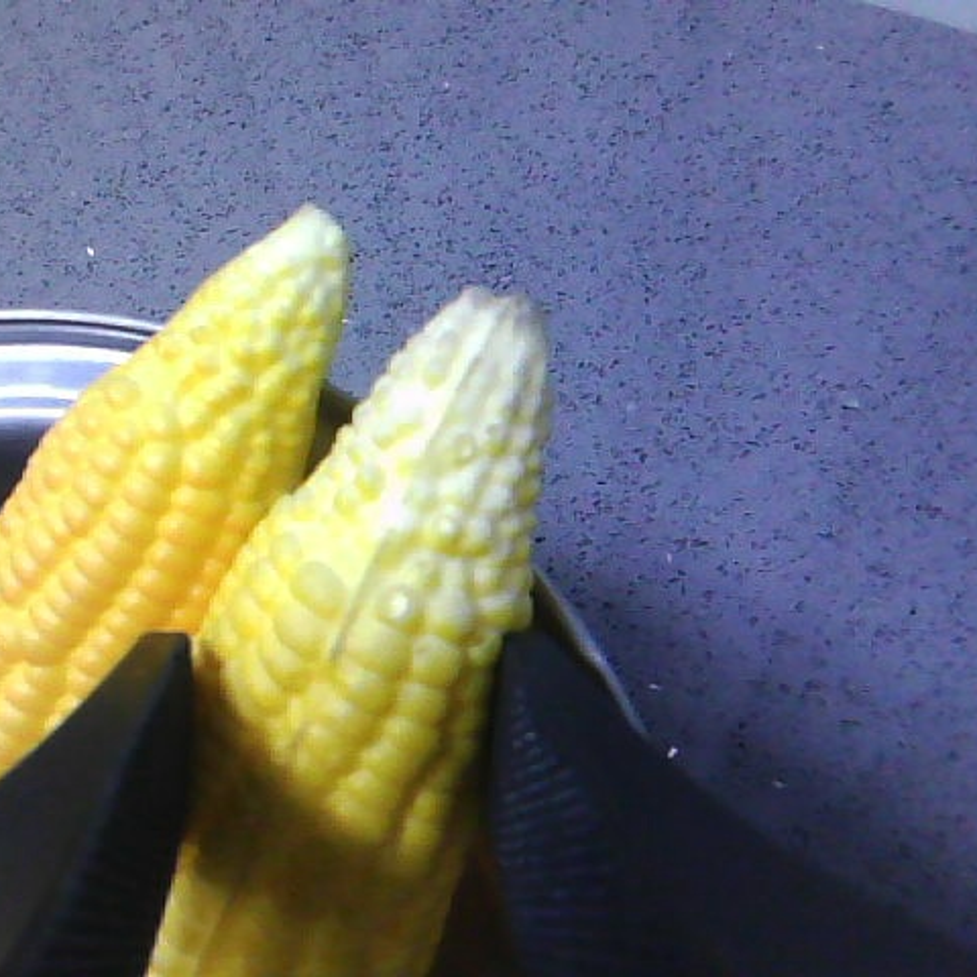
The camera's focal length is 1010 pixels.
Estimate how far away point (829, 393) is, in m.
0.298
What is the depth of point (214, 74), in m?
0.421
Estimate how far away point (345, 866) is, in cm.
11.0
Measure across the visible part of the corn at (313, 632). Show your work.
Physical span ≈ 3.5 cm
Opposite edges: (210, 605), (489, 678)
Span in pixels = √((489 − 210)² + (678 − 605)²) = 288 px
